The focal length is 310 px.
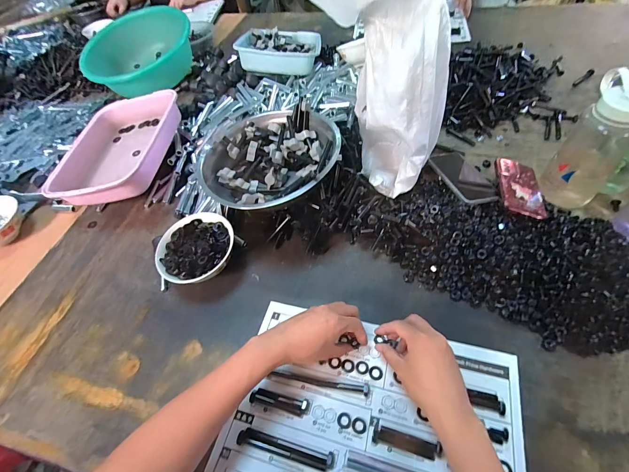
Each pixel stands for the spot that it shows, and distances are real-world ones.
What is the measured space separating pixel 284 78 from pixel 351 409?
2.774 ft

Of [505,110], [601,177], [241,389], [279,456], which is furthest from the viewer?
[505,110]

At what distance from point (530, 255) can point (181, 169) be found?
2.322 feet

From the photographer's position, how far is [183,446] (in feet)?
1.11

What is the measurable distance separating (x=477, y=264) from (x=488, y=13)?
109.2 cm

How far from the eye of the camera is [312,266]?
58.3 centimetres

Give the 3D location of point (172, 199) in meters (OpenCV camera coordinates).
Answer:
(-0.328, -0.086, 0.724)

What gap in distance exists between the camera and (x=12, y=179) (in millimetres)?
793

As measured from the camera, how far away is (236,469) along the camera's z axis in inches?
15.90

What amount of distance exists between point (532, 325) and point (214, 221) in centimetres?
55.1

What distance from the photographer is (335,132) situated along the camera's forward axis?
1.811 feet

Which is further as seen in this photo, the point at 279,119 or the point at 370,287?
the point at 279,119

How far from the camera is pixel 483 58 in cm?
77.9

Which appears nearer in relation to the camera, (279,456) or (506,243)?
(279,456)

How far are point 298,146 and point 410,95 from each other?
0.699 ft

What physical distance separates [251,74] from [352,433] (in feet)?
2.92

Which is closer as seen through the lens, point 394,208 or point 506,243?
point 506,243

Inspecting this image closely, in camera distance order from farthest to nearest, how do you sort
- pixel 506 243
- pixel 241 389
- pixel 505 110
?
pixel 505 110 → pixel 506 243 → pixel 241 389

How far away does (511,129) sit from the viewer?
0.74 meters

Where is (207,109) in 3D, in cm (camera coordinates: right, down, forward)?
(-27.8, -33.0, 81.6)

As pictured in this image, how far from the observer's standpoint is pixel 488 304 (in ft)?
1.62

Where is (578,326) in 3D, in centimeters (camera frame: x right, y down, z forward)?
(37.3, 12.8, 44.3)

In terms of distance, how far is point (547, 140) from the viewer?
0.71 meters
